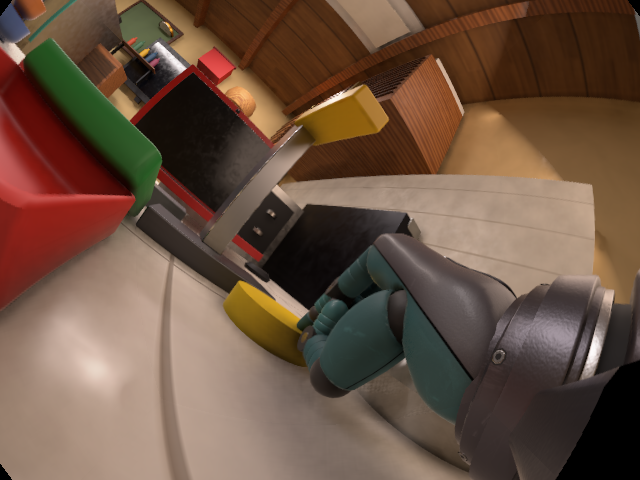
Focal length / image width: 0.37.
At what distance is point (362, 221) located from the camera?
3.162ft

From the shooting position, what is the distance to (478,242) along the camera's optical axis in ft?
2.24

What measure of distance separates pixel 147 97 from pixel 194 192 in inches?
98.25

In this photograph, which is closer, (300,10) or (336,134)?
(336,134)

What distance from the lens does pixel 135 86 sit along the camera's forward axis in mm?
1870

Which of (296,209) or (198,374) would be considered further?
(296,209)

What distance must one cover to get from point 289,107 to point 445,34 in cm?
237.6

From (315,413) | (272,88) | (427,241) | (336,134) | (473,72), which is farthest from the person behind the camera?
(272,88)

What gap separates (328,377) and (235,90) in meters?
3.17

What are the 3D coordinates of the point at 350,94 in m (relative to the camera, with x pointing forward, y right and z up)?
(0.181, 0.027, 0.129)

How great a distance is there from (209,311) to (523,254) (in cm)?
81.1

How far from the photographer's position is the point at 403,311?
0.07 meters

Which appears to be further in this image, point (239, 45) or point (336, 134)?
point (239, 45)

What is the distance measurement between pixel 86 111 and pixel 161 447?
6.06 inches

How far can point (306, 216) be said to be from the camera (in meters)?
1.32

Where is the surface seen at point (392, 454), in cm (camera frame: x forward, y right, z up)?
(7.7, 3.6, -10.5)

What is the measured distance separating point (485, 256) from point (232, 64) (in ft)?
11.24

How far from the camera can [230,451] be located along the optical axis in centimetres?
3.9

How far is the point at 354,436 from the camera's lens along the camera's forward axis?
8.3 centimetres

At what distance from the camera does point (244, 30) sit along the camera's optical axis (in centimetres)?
205.9

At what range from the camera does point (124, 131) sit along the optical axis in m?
0.09

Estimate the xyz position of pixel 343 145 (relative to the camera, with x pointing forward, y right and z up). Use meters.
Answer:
(1.579, 0.167, 0.673)

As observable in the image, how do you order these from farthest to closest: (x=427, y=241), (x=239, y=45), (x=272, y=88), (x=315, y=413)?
(x=272, y=88)
(x=239, y=45)
(x=427, y=241)
(x=315, y=413)
